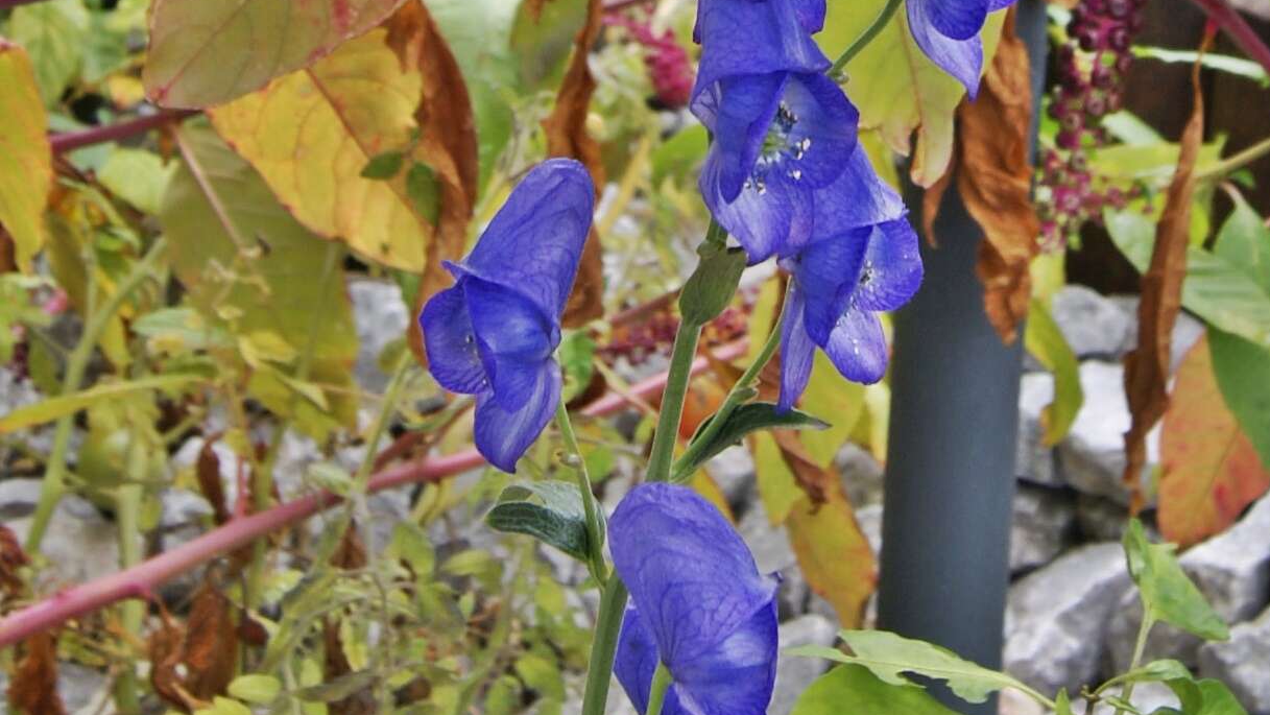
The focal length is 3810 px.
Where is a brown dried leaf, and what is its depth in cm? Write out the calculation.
Position in the image: (1160, 302)
Opposite edges: (1133, 502), (1197, 73)
Size in pixels = √((1197 - 1133)² + (502 - 73)²) = 434 px
Physical size ≈ 12.6 cm
Distance from the camera = focal length · physical size / size in pixels = 3810 · 12.6 / 434 = 110.6 cm
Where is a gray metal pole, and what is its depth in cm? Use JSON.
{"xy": [957, 514], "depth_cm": 113.7}
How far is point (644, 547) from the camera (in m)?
0.808
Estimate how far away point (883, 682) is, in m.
0.965
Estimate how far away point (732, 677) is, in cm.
80.3
